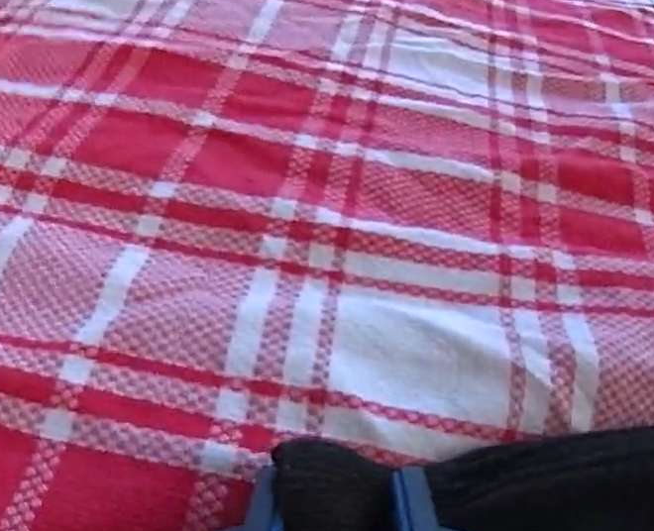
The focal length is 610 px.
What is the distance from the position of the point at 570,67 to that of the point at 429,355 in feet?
0.618

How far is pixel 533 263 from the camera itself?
0.570 ft

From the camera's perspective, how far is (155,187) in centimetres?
18.2

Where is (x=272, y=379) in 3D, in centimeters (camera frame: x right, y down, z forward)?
(-1.3, 2.6, 13.9)

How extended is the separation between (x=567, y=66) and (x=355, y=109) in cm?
11.7

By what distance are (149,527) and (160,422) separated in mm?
25

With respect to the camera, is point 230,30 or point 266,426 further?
point 230,30

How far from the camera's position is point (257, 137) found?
0.205m

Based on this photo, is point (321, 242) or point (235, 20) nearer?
point (321, 242)

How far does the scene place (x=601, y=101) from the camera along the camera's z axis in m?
0.247

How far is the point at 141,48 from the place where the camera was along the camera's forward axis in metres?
0.234

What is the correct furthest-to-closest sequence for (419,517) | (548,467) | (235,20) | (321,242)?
1. (235,20)
2. (321,242)
3. (548,467)
4. (419,517)

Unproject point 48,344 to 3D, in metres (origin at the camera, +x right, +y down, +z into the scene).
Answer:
(-0.069, 0.018, 0.138)

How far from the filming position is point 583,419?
0.457 ft

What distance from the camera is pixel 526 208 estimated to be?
19.4 cm

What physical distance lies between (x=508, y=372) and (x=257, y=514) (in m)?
0.078

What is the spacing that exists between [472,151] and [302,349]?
10.7 cm

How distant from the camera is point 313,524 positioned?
102 millimetres

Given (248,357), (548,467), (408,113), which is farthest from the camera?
(408,113)

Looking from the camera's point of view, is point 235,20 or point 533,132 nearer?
point 533,132

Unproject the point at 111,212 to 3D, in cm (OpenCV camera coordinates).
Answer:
(-6.4, -1.7, 17.2)

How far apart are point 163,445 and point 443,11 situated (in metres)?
0.254

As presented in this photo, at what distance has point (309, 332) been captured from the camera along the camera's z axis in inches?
5.88
